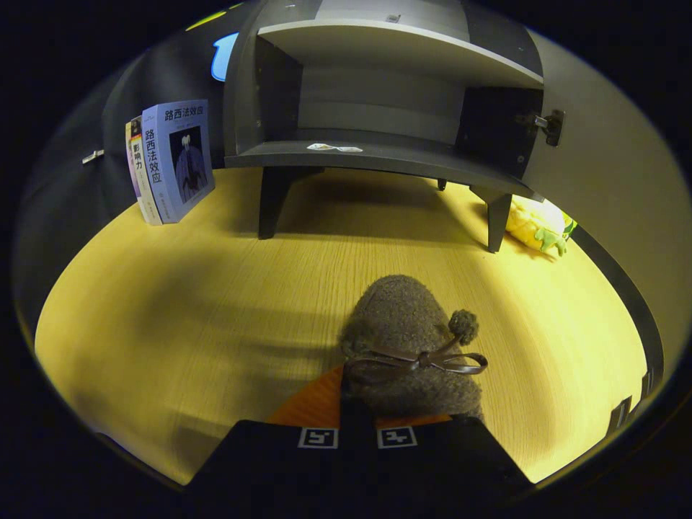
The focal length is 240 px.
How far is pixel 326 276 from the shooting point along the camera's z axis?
24.8 centimetres

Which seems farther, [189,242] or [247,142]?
[189,242]

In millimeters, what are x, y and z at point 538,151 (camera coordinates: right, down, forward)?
(221, -151, 178)

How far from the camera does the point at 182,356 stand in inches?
6.02

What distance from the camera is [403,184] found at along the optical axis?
48.4 centimetres

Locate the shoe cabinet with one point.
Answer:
[391, 86]

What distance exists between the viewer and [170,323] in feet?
0.577

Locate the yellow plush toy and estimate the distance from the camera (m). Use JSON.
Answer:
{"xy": [534, 225], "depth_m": 0.306}

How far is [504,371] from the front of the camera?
0.160 meters

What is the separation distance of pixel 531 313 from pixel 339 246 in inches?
10.36

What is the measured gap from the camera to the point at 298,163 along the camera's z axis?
20.2 centimetres

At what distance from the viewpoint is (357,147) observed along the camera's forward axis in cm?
23.4

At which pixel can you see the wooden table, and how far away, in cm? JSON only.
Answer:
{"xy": [182, 317], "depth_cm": 18.4}

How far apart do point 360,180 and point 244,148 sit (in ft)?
0.983

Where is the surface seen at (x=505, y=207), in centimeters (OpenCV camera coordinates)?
(22.1, -8.6, 26.9)

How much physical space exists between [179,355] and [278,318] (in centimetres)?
10.5

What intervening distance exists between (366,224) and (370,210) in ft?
0.167

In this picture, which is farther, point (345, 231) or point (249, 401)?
point (345, 231)

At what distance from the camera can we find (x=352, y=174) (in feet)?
1.621

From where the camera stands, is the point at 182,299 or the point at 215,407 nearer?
the point at 215,407
